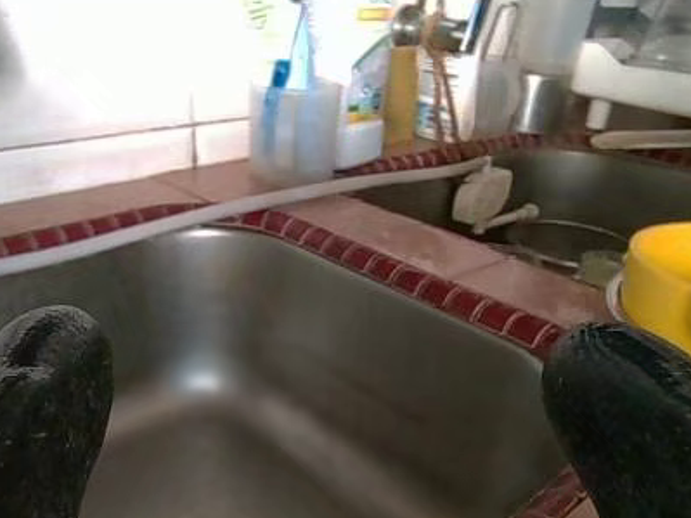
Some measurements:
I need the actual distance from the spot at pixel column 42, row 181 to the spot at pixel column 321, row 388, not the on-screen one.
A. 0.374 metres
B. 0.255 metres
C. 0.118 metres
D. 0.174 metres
B. 0.255 metres
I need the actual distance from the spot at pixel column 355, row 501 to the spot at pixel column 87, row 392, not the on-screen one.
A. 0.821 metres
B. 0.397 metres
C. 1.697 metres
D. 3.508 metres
B. 0.397 metres
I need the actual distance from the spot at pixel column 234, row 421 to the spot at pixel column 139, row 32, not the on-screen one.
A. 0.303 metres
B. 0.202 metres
A. 0.303 metres
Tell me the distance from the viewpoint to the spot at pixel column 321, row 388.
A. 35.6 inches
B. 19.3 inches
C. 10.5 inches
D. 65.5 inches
B. 19.3 inches
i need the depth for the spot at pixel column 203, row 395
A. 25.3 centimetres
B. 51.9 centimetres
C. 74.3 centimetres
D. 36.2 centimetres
B. 51.9 centimetres
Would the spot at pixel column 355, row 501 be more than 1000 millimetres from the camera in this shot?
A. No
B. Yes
A. No
